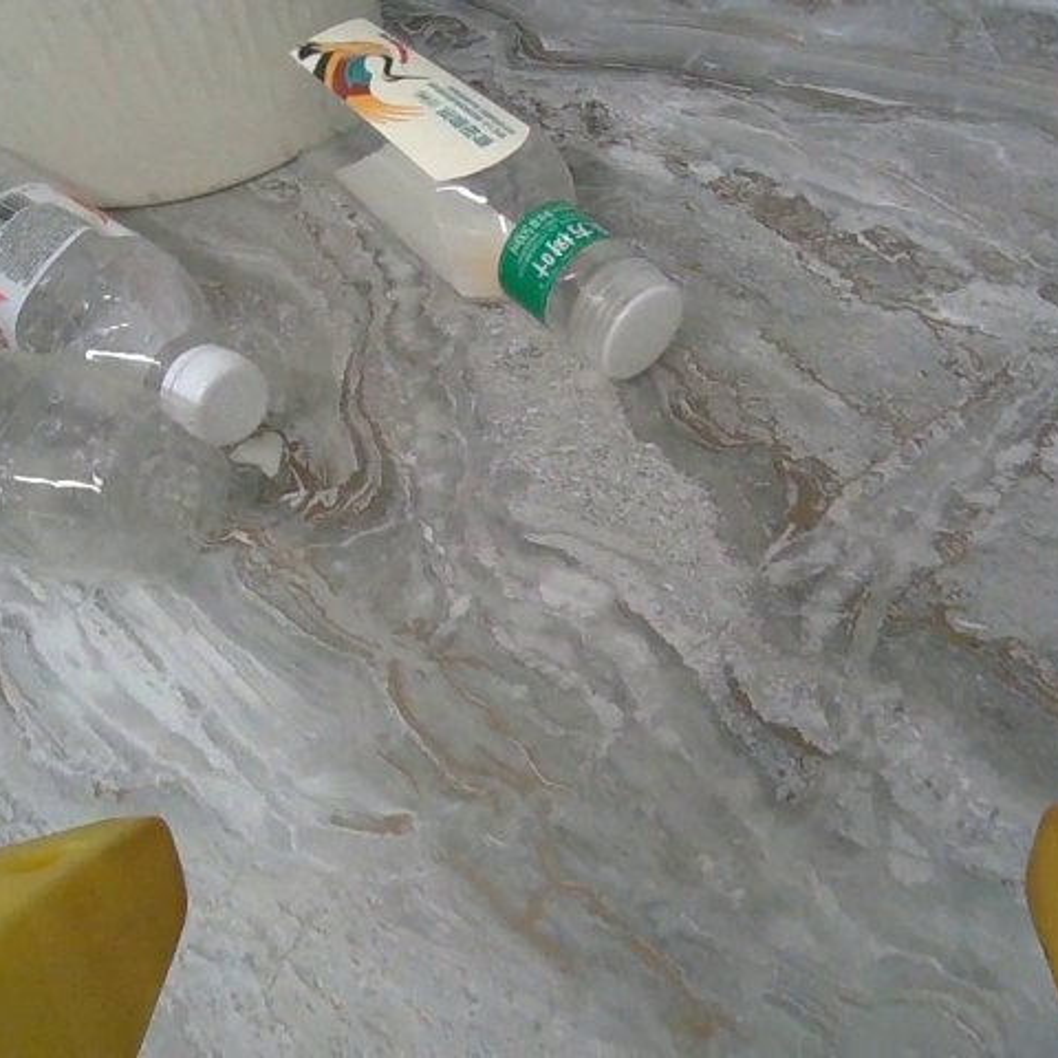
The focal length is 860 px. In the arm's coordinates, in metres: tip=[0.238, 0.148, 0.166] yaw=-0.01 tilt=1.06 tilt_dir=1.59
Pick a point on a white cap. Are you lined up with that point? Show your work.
White cap: at (214, 386)
Spot straight below the gripper: (644, 1011)
Offset right in the image ≈ -0.131 m
Offset up in the image ≈ 0.177 m
Image right, in the arm's axes = (cos(yaw), sin(yaw)) = (cos(-0.01), sin(-0.01)) = (1.000, -0.010)
Image up, in the arm's axes = (-sin(yaw), cos(yaw)) = (0.010, 1.000)
Move = offset right * image right + offset up * image up = -0.131 * (1.000, -0.010) + 0.177 * (0.010, 1.000) = (-0.129, 0.178) m
Goal = tip + move = (0.238, 0.148) + (-0.129, 0.178) = (0.109, 0.326) m
Length of the move = sqrt((-0.129)^2 + 0.178^2) = 0.220 m
Lined up (within 0.02 m)? 0.220 >= 0.02, so no
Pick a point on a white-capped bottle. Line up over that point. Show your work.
White-capped bottle: at (455, 175)
Spot straight below the gripper: (644, 1011)
Offset right in the image ≈ -0.054 m
Offset up in the image ≈ 0.255 m
Image right, in the arm's axes = (cos(yaw), sin(yaw)) = (cos(-0.01), sin(-0.01)) = (1.000, -0.010)
Image up, in the arm's axes = (-sin(yaw), cos(yaw)) = (0.010, 1.000)
Move = offset right * image right + offset up * image up = -0.054 * (1.000, -0.010) + 0.255 * (0.010, 1.000) = (-0.051, 0.256) m
Goal = tip + move = (0.238, 0.148) + (-0.051, 0.256) = (0.187, 0.404) m
Length of the move = sqrt((-0.051)^2 + 0.256^2) = 0.261 m
Lined up to begin with (within 0.02 m)? 0.261 >= 0.02, so no
